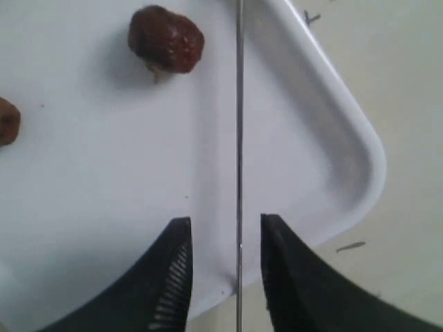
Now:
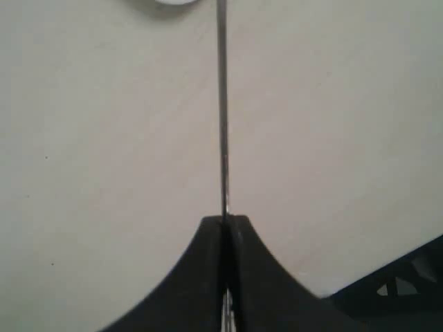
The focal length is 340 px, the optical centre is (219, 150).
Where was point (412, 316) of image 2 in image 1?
out of view
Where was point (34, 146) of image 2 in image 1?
out of view
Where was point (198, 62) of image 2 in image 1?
out of view
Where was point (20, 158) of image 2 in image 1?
out of view
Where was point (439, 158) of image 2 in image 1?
out of view
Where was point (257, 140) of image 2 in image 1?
out of view
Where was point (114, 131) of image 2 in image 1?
out of view
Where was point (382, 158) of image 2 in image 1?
out of view
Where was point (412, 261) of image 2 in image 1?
out of view
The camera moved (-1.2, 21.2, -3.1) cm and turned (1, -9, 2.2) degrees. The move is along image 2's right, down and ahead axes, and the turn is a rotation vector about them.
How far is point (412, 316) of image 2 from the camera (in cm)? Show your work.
In image 1: out of view, so can't triangulate
Depth ≈ 26.2 cm
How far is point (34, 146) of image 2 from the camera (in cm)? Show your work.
In image 1: out of view, so can't triangulate
Depth ≈ 27.3 cm
